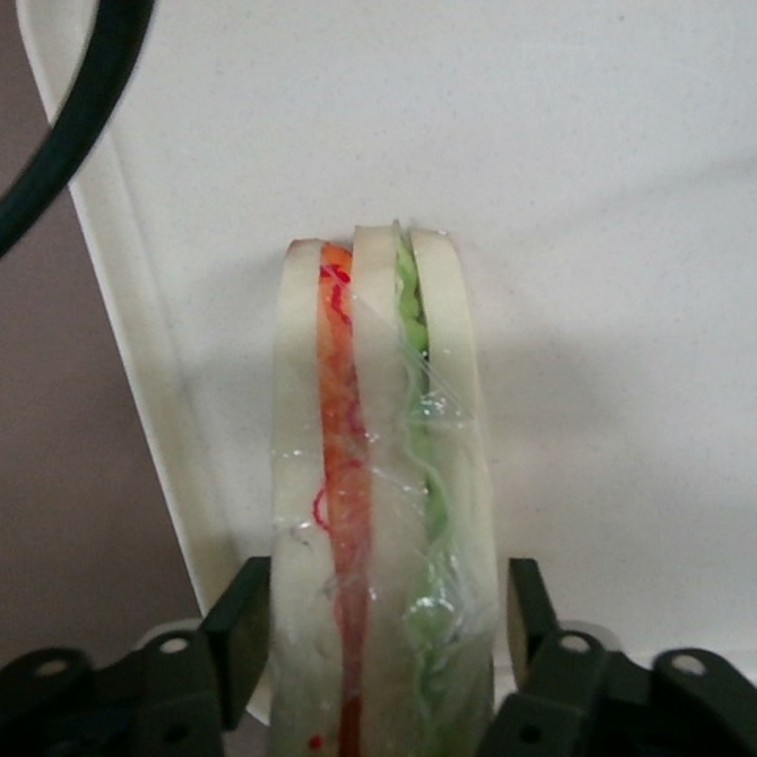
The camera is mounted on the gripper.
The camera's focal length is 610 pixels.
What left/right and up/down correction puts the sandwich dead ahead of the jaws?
Left: 0.0 inches / up: 1.5 inches

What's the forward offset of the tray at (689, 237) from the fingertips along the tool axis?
0.7 inches

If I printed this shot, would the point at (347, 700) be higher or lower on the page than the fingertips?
Lower

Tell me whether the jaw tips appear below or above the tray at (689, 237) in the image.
Below

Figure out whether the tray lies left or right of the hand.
Right

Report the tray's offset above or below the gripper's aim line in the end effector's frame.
Up: 3.6 inches

